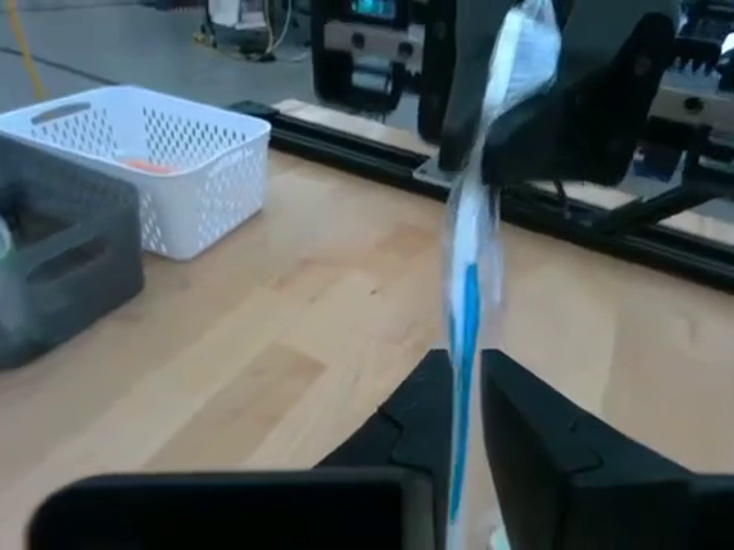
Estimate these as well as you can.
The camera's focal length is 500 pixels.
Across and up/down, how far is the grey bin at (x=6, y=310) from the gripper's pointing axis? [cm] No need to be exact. 25cm left; 6cm down
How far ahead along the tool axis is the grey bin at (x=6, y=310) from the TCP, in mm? ~170mm
